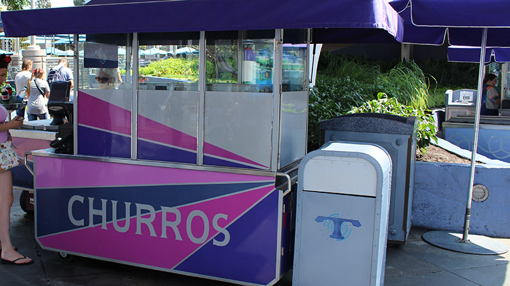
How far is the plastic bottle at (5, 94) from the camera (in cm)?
665.6
